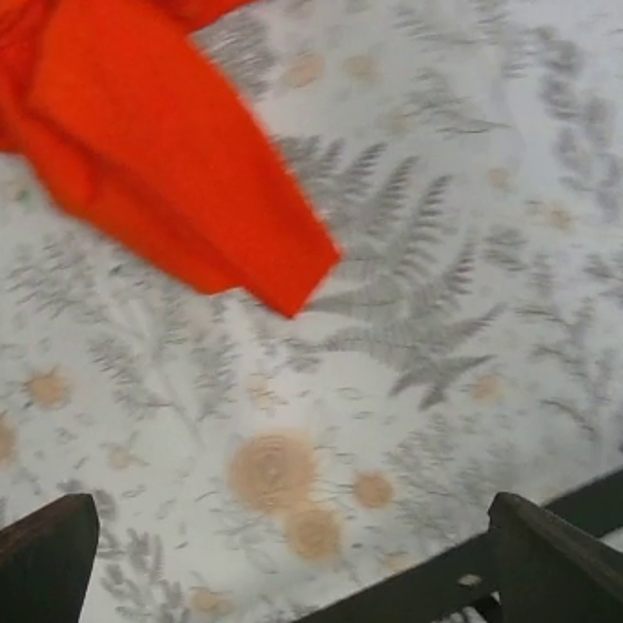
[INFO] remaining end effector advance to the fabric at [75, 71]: 20 centimeters
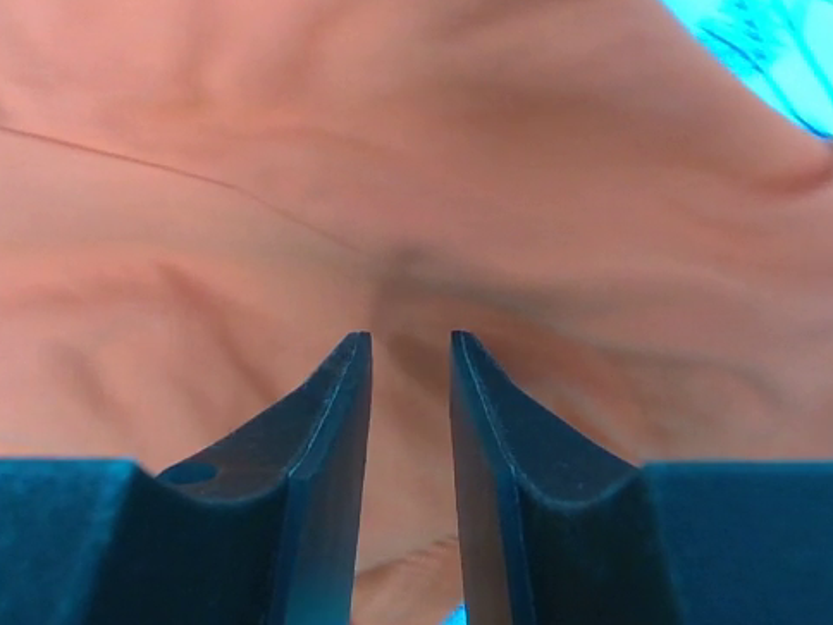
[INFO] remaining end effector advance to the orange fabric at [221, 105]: 4 centimeters
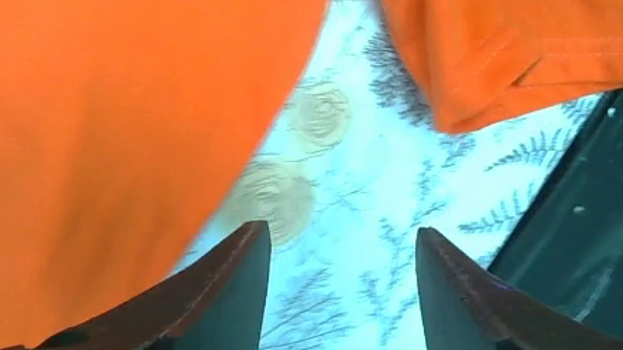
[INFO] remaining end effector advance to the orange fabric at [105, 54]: 6 centimeters
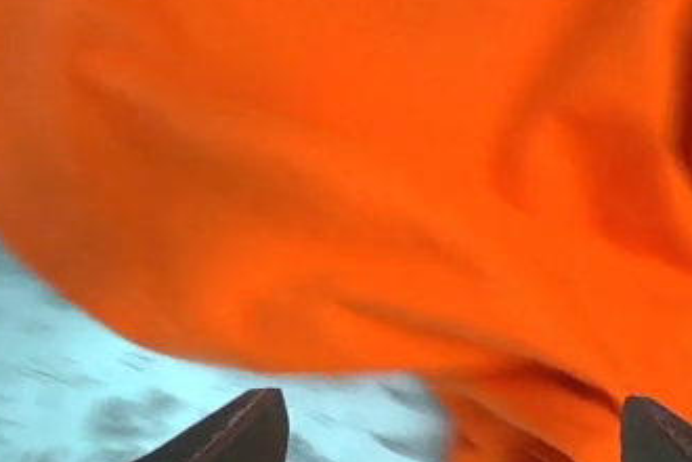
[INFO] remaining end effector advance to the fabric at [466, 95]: 16 centimeters
